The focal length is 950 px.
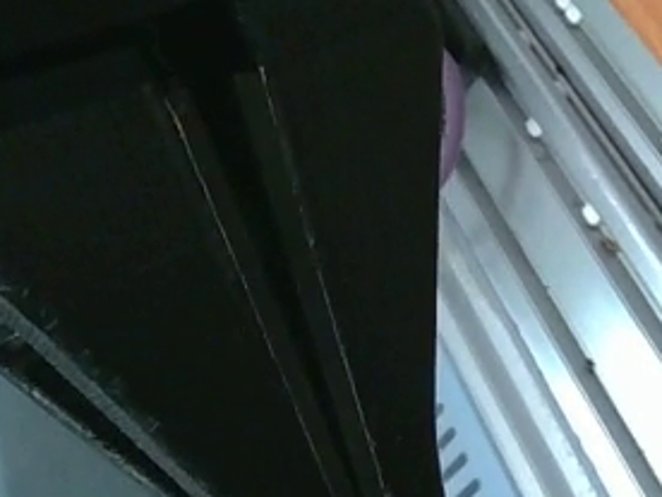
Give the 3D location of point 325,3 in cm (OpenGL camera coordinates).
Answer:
(0.0, 2.1, -8.3)

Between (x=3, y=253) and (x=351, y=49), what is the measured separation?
0.108 ft

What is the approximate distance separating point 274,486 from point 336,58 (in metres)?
0.038

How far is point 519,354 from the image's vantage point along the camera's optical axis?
31.9 centimetres

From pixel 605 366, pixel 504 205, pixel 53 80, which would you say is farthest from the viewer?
pixel 504 205

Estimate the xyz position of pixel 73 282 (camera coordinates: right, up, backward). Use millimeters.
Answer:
(-19, -3, -75)

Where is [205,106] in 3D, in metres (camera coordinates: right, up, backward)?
(-0.011, 0.012, -0.086)

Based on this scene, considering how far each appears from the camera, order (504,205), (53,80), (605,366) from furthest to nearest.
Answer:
1. (504,205)
2. (605,366)
3. (53,80)

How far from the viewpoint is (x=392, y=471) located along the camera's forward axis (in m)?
0.091

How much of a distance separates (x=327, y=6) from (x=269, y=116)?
0.035ft

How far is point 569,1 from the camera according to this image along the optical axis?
327mm

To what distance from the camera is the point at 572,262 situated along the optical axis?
30.6 centimetres

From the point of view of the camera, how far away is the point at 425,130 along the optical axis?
89mm

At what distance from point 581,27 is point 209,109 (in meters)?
0.263

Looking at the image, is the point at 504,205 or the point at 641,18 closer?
the point at 641,18

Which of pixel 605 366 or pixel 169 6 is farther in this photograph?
pixel 605 366

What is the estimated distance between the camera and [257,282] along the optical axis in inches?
3.22

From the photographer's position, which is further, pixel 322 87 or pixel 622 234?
pixel 622 234

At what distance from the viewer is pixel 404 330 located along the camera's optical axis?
0.090m

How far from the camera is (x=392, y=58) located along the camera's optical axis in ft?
0.282

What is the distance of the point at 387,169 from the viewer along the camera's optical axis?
87 millimetres

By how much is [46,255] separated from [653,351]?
9.36 inches

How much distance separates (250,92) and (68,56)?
0.015 m
